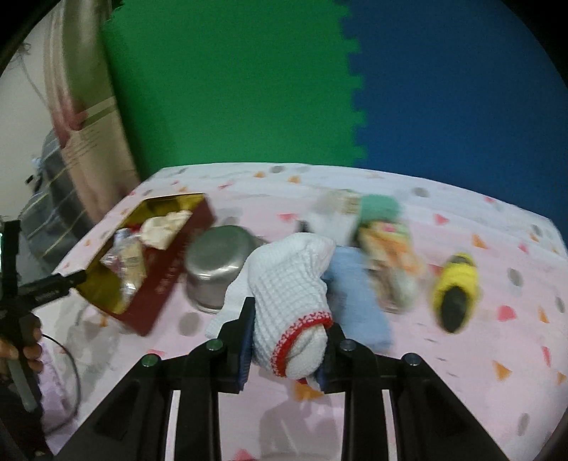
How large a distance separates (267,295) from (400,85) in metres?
0.400

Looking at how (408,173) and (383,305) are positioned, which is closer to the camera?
(383,305)

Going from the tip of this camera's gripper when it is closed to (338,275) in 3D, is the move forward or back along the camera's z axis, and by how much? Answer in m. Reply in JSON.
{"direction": "forward", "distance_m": 0.061}

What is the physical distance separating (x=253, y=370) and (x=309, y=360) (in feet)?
0.423

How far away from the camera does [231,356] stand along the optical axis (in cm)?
7.2

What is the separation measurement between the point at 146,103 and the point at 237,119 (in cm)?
37.3

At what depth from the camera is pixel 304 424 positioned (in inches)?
5.40

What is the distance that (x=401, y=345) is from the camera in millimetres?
170

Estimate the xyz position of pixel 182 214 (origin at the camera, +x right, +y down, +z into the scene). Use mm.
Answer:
(-167, -51, 344)

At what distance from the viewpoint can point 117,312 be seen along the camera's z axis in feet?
0.818

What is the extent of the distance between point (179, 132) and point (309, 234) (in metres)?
0.610

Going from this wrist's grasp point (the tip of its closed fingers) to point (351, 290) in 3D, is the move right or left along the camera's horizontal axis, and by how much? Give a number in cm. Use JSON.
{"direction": "right", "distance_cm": 5.9}

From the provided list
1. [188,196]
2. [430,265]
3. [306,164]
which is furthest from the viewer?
[306,164]

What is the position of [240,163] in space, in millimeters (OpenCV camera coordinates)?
(-101, -205, 516)

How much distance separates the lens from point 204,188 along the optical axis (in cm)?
46.0

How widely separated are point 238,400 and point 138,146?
88.0 cm

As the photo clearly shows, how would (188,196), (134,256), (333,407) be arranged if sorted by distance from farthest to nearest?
(188,196) → (134,256) → (333,407)

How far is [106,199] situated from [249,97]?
0.546 meters

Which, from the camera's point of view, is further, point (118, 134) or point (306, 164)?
point (118, 134)

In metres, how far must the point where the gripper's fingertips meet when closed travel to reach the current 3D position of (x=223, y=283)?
0.114

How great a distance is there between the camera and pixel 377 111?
1.046 ft

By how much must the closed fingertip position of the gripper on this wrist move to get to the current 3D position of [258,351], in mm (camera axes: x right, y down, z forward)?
(-10, 10, -42)

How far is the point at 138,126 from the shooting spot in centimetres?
58.1

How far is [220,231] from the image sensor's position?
10.64 inches

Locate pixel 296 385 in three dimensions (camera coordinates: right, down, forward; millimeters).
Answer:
(15, 124, 165)

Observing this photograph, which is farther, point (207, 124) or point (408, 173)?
point (207, 124)

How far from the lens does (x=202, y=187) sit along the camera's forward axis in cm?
46.5
